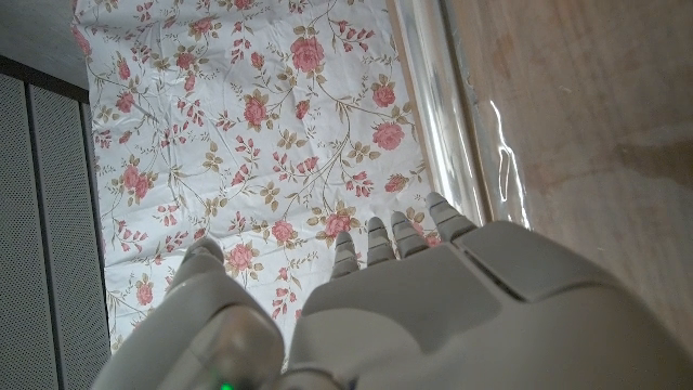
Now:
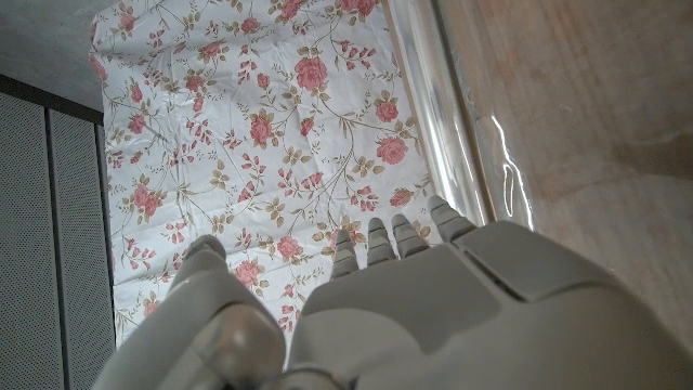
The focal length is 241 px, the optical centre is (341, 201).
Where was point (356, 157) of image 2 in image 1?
[352, 142]
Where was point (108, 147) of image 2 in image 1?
[95, 126]
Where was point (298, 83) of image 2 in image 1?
[294, 64]
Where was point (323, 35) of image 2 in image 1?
[320, 14]
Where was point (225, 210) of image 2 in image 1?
[219, 193]
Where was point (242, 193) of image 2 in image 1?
[235, 176]
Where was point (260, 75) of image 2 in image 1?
[254, 54]
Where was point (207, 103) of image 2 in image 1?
[199, 82]
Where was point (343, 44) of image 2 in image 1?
[341, 25]
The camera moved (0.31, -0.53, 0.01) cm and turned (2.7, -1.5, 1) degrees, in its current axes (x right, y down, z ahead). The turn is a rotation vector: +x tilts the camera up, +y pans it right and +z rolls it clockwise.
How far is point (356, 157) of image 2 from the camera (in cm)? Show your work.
Match in image 1: (352, 142)
Lens distortion: small
Corrected for the turn = (352, 142) rotated by (-2.7, 1.5, -1) degrees = (357, 154)
Disparity in y = 154 − 157 = -3 px, too small to triangulate
Estimated depth ≈ 55.0 cm
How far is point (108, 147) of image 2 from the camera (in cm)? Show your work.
Match in image 1: (95, 126)
Lens distortion: small
Corrected for the turn = (95, 126) rotated by (-2.7, 1.5, -1) degrees = (109, 144)
Disparity in y = 144 − 147 = -3 px, too small to triangulate
Estimated depth ≈ 71.9 cm
